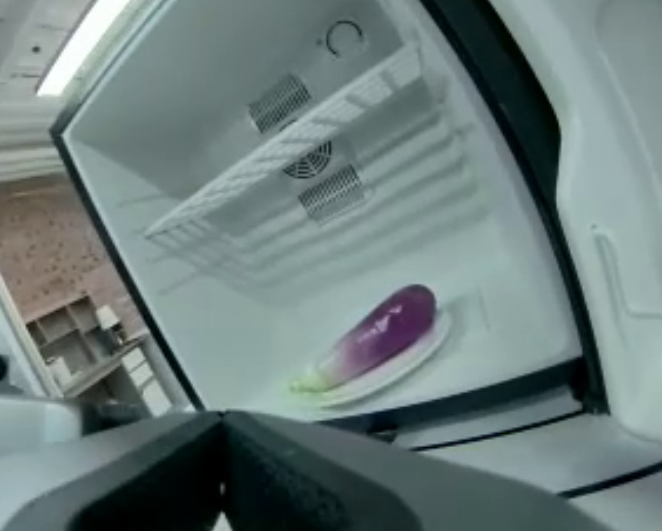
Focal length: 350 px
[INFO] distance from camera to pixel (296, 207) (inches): 19.3
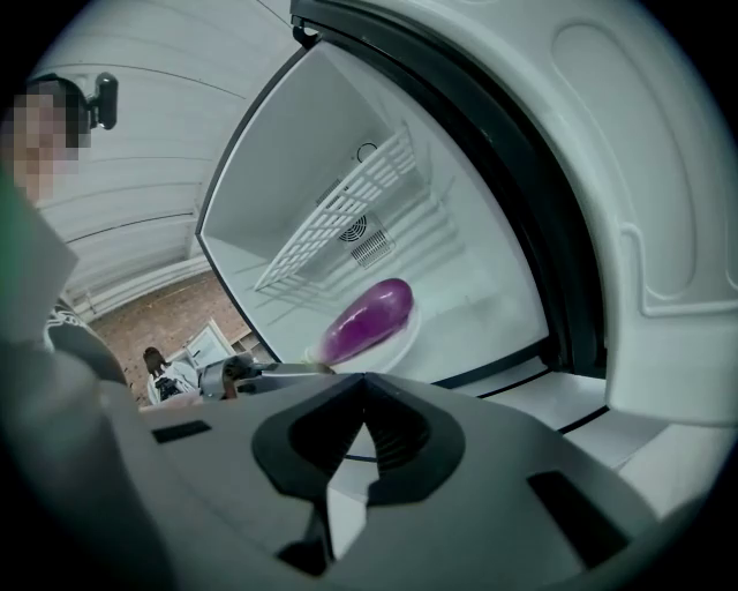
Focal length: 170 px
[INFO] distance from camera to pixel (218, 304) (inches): 84.5
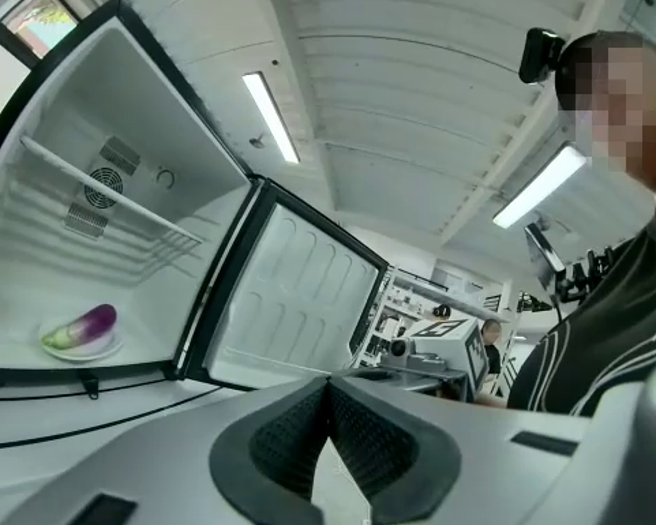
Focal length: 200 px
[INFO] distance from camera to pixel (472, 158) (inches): 67.7
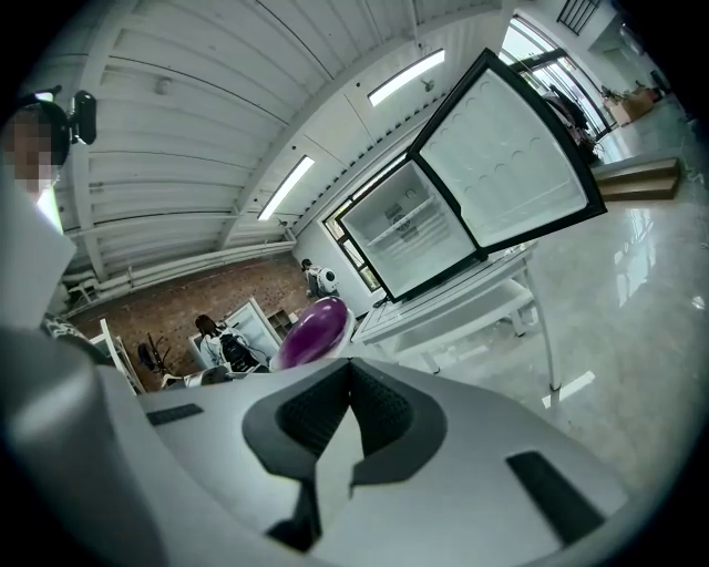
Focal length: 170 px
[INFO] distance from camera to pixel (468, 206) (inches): 17.0
